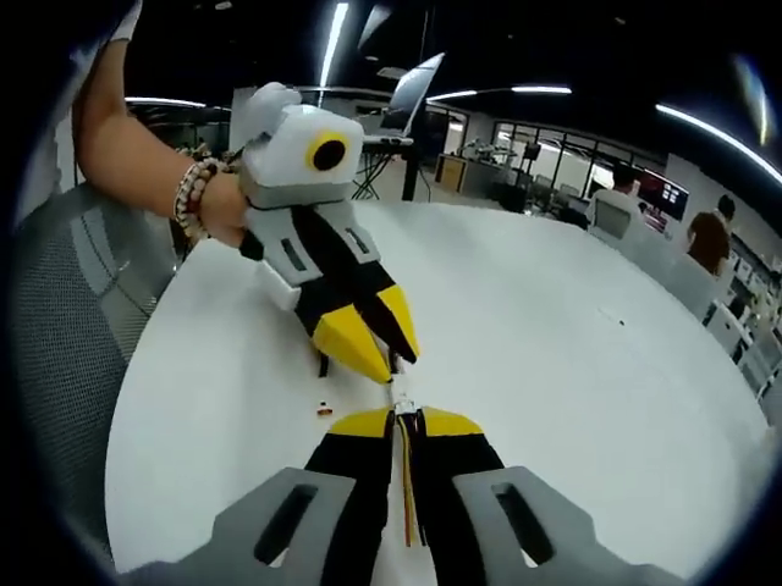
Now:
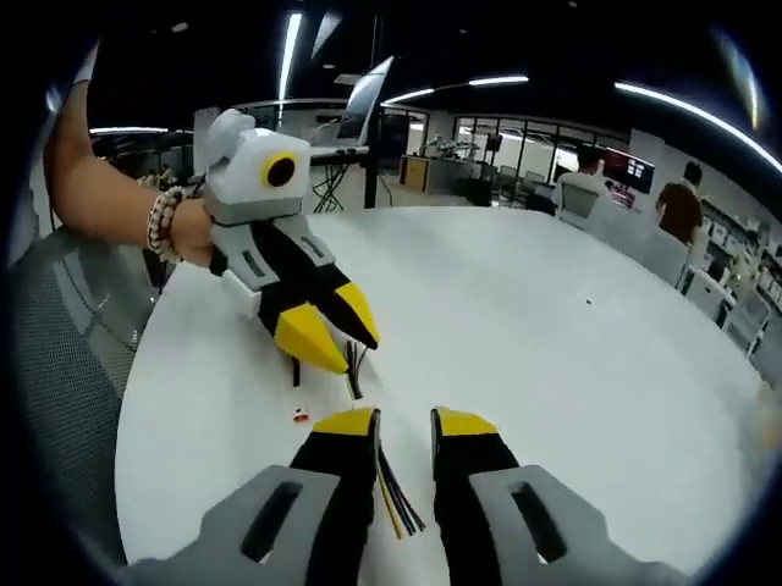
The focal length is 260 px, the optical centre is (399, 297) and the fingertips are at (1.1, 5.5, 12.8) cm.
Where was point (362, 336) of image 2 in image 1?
[402, 348]
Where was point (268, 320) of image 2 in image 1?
[305, 318]
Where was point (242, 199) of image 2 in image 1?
[282, 182]
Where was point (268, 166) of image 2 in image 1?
[314, 147]
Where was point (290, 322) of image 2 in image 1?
[331, 325]
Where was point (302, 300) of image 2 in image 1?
[345, 303]
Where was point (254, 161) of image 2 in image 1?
[299, 140]
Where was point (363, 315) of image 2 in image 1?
[404, 326]
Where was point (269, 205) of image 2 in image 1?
[313, 190]
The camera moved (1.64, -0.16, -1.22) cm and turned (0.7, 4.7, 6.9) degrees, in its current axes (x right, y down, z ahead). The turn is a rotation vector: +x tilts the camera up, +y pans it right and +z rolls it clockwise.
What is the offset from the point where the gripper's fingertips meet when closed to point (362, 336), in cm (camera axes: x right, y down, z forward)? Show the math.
Match in image 1: (402, 348)
Lens distortion: small
With the camera's turn undone = (402, 348) rotated by (-0.7, -4.7, -6.9) degrees = (387, 352)
Disparity in x = 387 - 362 = 25 px
Pixels from centre = 387 - 399 = -12 px
Depth = (focal length × move right - pixels from centre × move ahead) / disparity = (260 × 1.64 - (-12) × (-1.22)) / 25 = (426.4 - 14.64) / 25 = 411.76 / 25 = 16.5 cm
Right of the camera = (x - centre x) × depth / focal length = (362 - 399) × 16.5 / 260 = -2.3 cm
Down from the camera = (y - centre y) × depth / focal length = (336 - 297) × 16.5 / 260 = 2.5 cm
Offset = (right, down, depth) - fingertips = (-2.3, 2.5, 16.5) - (1.1, 5.5, 12.8) = (-3.4, -3.0, 3.7) cm
Between the fingers? no
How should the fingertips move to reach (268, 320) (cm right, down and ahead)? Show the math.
Match in image 1: (305, 318)
Lens distortion: too large to triangulate
Estimated depth ≈ 14.8 cm
Right of the camera ≈ -8.2 cm
Down from the camera ≈ 1.4 cm
Offset = (right, down, depth) - fingertips = (-8.2, 1.4, 14.8) - (1.1, 5.5, 12.8) = (-9.3, -4.1, 2.0) cm
Between the fingers? no
